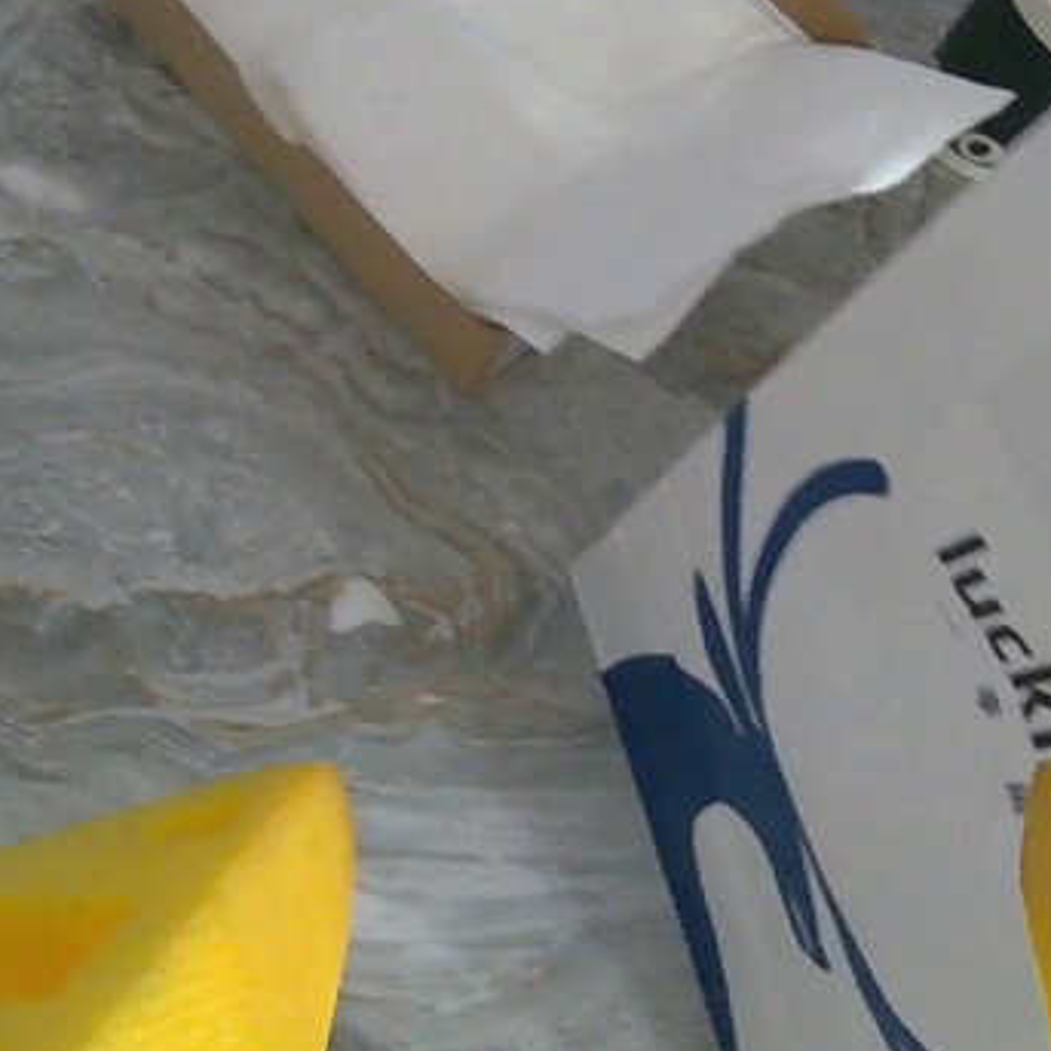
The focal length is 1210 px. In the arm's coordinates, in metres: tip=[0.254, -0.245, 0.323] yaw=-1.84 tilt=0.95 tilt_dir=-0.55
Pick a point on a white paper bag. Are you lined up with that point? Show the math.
White paper bag: at (1028, 519)
Spot straight below the gripper: (304, 920)
Offset right in the image ~ 0.083 m
Offset up in the image ~ 0.055 m
Image right, in the arm's axes = (cos(yaw), sin(yaw)) = (cos(-1.84), sin(-1.84)) = (-0.266, -0.964)
Image up, in the arm's axes = (-sin(yaw), cos(yaw)) = (0.964, -0.266)
Move = offset right * image right + offset up * image up = 0.083 * (-0.266, -0.964) + 0.055 * (0.964, -0.266) = (0.031, -0.095) m
Goal = tip + move = (0.254, -0.245) + (0.031, -0.095) = (0.285, -0.340) m
Distance to move = sqrt(0.031**2 + (-0.095)**2) = 0.100 m
Lined up (within 0.02 m)? 0.100 >= 0.02, so no
